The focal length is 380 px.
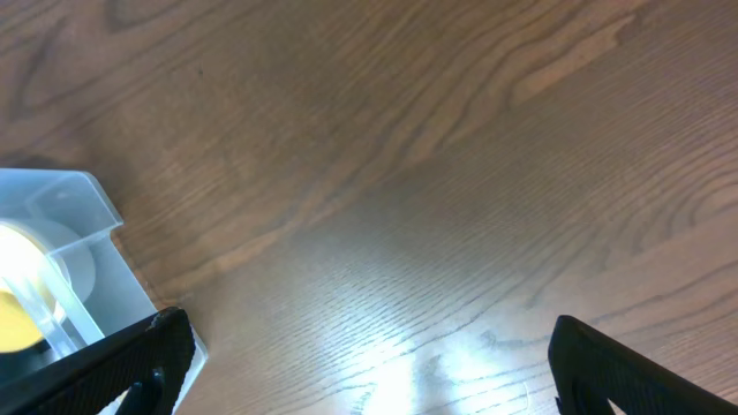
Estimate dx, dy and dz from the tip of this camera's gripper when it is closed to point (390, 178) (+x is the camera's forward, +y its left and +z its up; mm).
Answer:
(257, -23, 61)

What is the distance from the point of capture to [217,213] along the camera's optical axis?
0.37 meters

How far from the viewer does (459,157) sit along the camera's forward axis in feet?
1.13

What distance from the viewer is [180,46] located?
0.34 meters

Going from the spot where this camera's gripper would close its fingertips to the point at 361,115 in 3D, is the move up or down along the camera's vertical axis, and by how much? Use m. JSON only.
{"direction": "up", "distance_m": 0.118}

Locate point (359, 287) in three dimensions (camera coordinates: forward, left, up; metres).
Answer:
(0.372, 0.006, -0.081)

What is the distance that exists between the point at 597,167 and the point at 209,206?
0.37 m

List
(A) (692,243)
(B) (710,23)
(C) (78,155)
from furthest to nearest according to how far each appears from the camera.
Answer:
(C) (78,155) > (A) (692,243) > (B) (710,23)

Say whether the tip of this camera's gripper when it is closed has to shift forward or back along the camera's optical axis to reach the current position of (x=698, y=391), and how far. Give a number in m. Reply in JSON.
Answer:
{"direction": "back", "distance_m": 0.035}

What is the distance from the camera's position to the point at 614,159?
336mm

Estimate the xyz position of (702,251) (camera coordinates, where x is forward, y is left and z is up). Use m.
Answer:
(0.344, -0.313, -0.043)

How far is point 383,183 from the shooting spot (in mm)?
353

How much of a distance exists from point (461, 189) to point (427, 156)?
0.04 metres

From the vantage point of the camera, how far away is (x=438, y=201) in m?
0.35

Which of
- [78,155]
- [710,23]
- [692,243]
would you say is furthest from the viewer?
[78,155]

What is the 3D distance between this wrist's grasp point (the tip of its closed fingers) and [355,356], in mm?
314

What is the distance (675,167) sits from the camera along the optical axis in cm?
33.3

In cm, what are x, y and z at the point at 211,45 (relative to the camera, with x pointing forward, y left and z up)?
(34.3, 14.2, 14.8)

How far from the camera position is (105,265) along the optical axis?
38.4 cm

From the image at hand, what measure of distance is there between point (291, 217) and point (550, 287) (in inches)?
10.24

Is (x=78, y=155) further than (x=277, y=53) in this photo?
Yes

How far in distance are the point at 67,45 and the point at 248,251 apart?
0.851ft

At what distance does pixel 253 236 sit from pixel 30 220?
0.21m

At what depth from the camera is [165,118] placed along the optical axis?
1.170 feet

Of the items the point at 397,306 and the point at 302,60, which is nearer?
the point at 302,60

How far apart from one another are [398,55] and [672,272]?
1.072 feet
